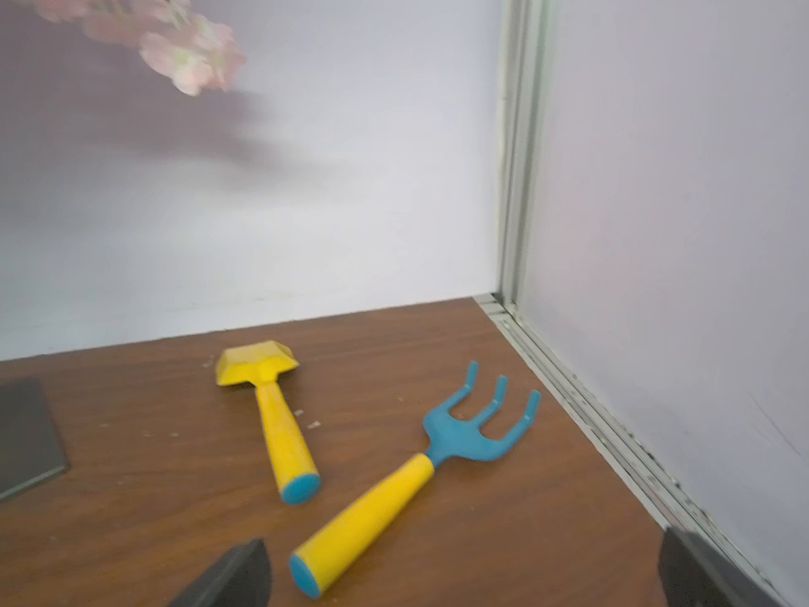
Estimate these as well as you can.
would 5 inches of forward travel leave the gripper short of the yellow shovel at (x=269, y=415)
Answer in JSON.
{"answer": true}
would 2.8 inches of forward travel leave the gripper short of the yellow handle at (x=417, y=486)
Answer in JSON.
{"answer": true}
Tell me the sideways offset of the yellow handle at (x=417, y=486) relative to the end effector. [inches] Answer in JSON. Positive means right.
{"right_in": -0.9}
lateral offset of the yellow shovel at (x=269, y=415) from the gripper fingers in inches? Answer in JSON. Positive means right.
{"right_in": -5.7}
